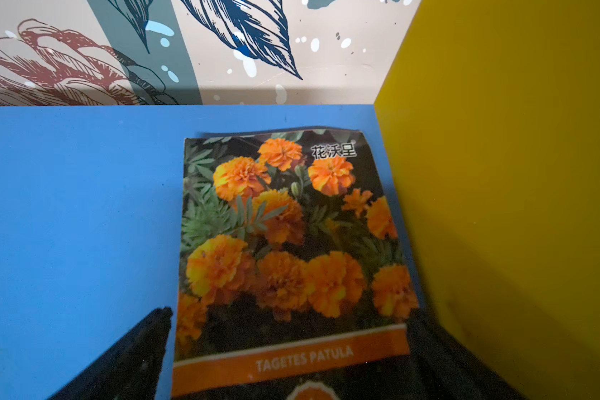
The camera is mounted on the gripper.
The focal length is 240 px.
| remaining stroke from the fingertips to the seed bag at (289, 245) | 34 millimeters. |
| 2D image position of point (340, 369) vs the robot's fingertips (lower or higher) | Lower. |
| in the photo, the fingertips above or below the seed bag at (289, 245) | Below. |
